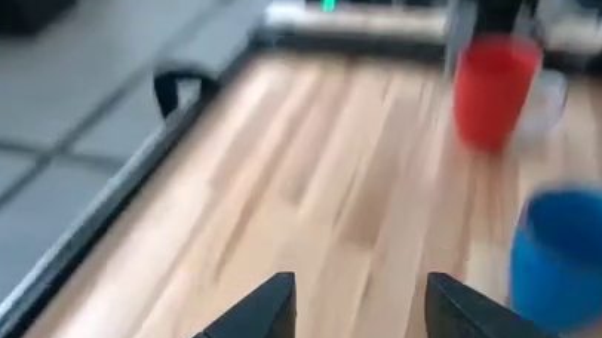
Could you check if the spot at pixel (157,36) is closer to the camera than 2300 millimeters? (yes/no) no
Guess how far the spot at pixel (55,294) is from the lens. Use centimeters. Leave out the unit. 44.8
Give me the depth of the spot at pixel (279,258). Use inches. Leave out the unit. 18.1
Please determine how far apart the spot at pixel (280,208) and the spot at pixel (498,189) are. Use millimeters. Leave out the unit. 236
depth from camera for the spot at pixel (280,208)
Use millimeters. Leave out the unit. 515
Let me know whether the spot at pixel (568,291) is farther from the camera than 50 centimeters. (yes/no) no
